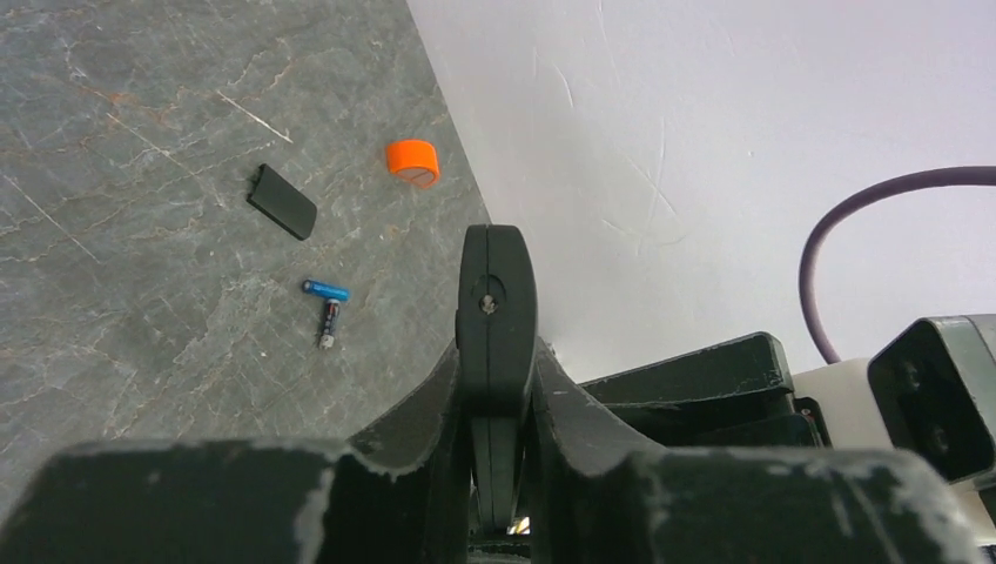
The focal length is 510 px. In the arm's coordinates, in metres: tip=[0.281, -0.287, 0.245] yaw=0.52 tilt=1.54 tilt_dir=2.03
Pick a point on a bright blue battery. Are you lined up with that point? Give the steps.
Bright blue battery: pixel (313, 287)
Going straight down, the gripper lands at: (82, 465)
Gap right in the picture ≈ 0.093 m
Gap up in the picture ≈ 0.159 m
Picture right, in the arm's axes = (cos(yaw), sin(yaw)) = (cos(0.52), sin(0.52)) = (0.868, 0.497)
Picture up, in the arm's axes = (-sin(yaw), cos(yaw)) = (-0.497, 0.868)
Move = gap right × picture right + gap up × picture up = 0.093 × (0.868, 0.497) + 0.159 × (-0.497, 0.868) = (0.002, 0.184) m
Target = tip + move = (0.281, -0.287) + (0.002, 0.184) = (0.283, -0.103) m
Length of the move = √(0.002² + 0.184²) = 0.184 m
Lined up (within 0.02 m)? 0.184 ≥ 0.02, so no
